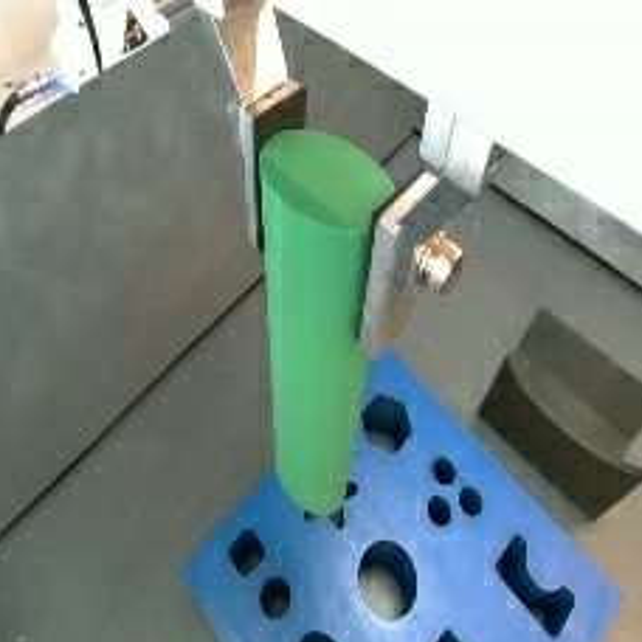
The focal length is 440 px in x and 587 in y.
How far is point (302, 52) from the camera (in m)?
0.520
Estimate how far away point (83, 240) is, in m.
0.404
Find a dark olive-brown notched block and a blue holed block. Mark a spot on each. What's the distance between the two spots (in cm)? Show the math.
Dark olive-brown notched block: at (573, 409), depth ≈ 43.1 cm
Blue holed block: at (237, 556), depth ≈ 35.2 cm
Offset across the image ≈ 33.0 cm
Depth offset = 43.1 - 35.2 = 7.9 cm
Total distance = √(offset across the image² + depth offset²) = √(33.0² + 7.9²) = 33.9 cm
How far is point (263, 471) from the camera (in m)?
0.410
